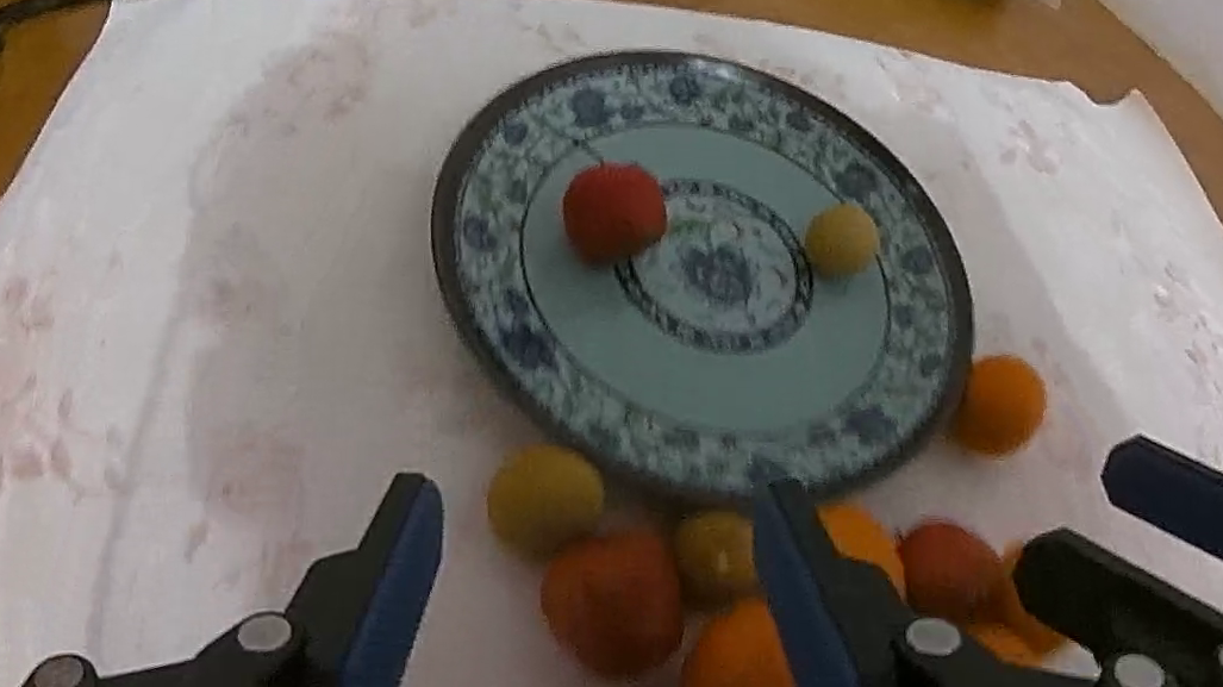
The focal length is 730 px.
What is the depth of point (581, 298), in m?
0.213
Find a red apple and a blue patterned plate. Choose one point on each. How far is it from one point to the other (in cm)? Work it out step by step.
Red apple: at (612, 204), depth ~ 20.2 cm
Blue patterned plate: at (705, 370), depth ~ 20.7 cm
Offset in the image plane ~ 5.4 cm
Depth offset = 20.7 - 20.2 = 0.5 cm
Straight-line distance = sqrt(offset in the image plane**2 + depth offset**2) = sqrt(5.4**2 + 0.5**2) = 5.4 cm
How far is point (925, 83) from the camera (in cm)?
32.3
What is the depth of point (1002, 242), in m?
0.272
